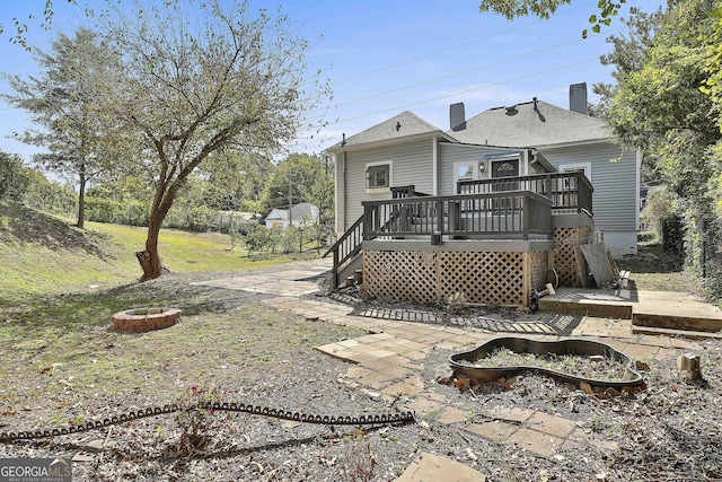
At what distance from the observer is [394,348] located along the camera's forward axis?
4.38m

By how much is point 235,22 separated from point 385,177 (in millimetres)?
8034

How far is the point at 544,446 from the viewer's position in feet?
7.29

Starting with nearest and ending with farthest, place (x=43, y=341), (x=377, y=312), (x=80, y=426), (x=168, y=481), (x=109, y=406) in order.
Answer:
1. (x=168, y=481)
2. (x=80, y=426)
3. (x=109, y=406)
4. (x=43, y=341)
5. (x=377, y=312)

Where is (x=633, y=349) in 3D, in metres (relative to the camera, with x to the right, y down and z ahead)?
(2.88, 1.15, 4.11)

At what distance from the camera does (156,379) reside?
3.43m

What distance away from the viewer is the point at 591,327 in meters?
5.16

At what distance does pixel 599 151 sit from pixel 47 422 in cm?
1510

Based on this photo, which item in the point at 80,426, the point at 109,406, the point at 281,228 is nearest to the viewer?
the point at 80,426

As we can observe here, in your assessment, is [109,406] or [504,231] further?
[504,231]

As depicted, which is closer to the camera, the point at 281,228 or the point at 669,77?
the point at 669,77

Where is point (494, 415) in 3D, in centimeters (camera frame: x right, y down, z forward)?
(90, 118, 263)

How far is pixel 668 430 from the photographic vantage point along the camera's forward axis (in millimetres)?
2348

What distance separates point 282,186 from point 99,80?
139ft

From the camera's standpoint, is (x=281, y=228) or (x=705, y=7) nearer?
(x=705, y=7)

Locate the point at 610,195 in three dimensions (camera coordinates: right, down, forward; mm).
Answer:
(8395, -1516, 13039)

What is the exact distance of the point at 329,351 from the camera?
4199 mm

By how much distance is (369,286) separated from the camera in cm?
768

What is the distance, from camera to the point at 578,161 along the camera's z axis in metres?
13.2

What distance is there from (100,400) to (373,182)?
13344mm

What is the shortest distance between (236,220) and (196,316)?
73.7 ft

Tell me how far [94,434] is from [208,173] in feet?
30.5

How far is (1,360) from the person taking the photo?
3.97 metres
